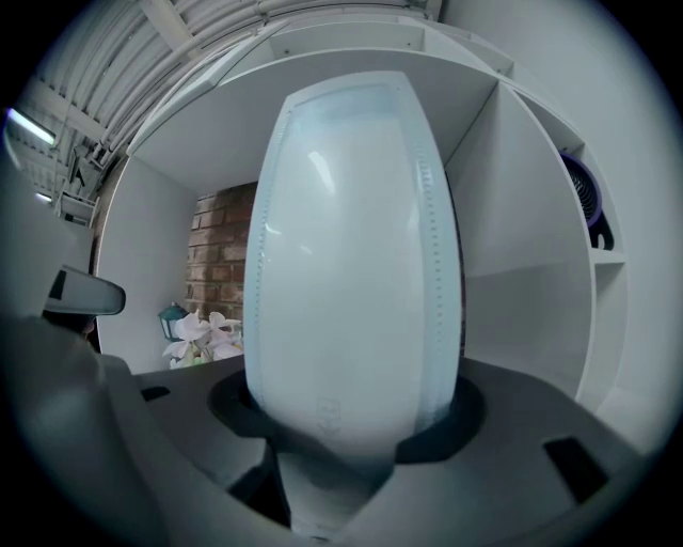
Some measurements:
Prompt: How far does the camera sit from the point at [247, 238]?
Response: around 41.5 cm

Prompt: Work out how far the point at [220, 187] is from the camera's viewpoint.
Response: around 35.9 cm

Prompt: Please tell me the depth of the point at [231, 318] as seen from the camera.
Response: around 39.3 cm

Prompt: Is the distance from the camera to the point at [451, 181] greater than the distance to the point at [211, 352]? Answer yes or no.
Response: yes

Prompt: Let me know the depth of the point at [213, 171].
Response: around 29.3 cm

